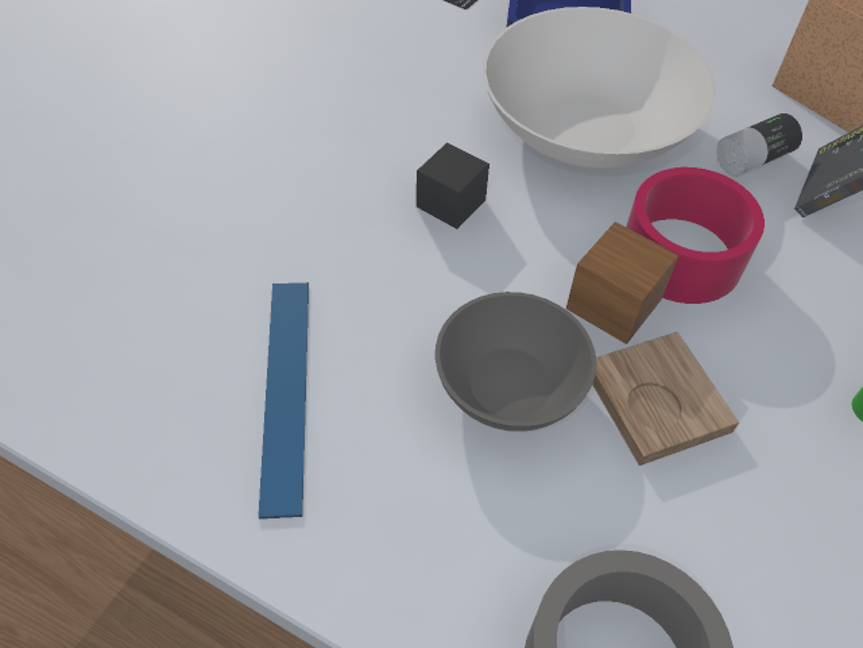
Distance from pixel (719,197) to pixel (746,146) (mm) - 69 mm
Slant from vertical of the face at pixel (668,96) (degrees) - 44 degrees
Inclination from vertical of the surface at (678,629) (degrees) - 0 degrees
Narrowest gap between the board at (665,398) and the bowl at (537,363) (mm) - 10 mm
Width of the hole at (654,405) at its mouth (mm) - 35 mm
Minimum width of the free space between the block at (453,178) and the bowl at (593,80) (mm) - 37 mm
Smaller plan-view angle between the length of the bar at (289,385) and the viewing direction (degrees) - 5 degrees
